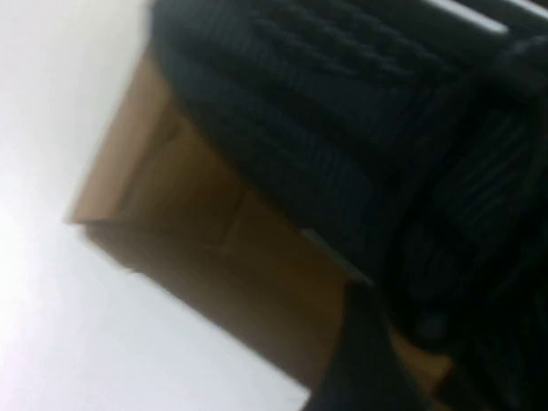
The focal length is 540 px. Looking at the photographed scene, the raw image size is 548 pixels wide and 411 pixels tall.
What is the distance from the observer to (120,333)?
38.6 cm

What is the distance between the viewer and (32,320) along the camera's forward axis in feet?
1.383

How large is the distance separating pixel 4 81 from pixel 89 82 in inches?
3.87

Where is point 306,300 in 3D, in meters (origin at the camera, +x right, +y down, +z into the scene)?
(0.020, 0.057, 0.324)

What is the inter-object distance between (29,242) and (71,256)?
46 millimetres

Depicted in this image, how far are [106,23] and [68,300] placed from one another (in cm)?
22.2

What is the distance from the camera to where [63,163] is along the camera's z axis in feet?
1.426

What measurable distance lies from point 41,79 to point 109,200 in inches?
10.60

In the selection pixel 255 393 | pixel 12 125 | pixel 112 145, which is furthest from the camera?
pixel 12 125

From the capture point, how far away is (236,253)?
348 mm

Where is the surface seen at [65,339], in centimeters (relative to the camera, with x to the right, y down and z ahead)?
(-15.6, 10.1, 40.5)

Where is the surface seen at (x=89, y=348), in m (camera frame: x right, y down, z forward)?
(-0.135, 0.105, 0.394)

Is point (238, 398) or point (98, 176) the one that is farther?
point (238, 398)

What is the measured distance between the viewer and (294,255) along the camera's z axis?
33.2 cm

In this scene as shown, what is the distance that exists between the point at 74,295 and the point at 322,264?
0.202 metres

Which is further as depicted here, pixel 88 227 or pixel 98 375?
pixel 98 375

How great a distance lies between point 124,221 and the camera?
253 millimetres

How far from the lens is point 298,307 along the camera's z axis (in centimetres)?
32.2

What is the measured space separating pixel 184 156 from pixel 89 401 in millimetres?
221

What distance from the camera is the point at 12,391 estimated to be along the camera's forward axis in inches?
16.46

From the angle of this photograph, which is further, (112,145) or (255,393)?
(255,393)

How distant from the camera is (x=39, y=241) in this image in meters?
0.431

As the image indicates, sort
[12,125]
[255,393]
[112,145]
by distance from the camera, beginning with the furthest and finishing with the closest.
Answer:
[12,125]
[255,393]
[112,145]
